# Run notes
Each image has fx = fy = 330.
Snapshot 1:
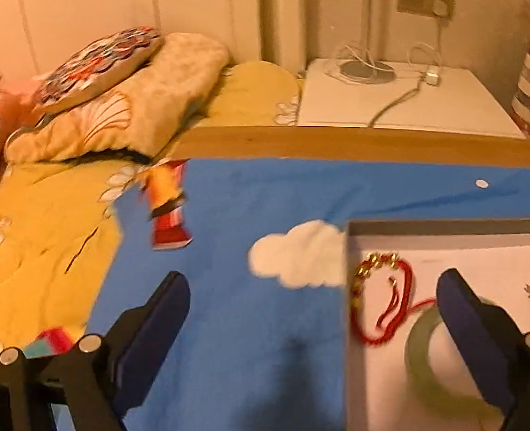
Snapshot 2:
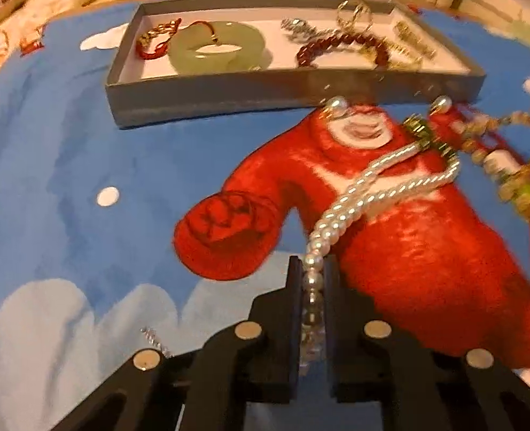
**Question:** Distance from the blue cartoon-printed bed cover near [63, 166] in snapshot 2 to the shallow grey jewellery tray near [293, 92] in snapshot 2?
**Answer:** 152 millimetres

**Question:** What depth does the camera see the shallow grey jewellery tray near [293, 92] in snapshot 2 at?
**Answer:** 199 millimetres

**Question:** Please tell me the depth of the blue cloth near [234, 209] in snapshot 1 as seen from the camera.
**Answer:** 277 millimetres

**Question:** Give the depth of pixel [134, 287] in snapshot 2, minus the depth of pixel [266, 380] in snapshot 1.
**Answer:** -46 millimetres

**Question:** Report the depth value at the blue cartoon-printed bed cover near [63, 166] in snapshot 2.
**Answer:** 172 millimetres

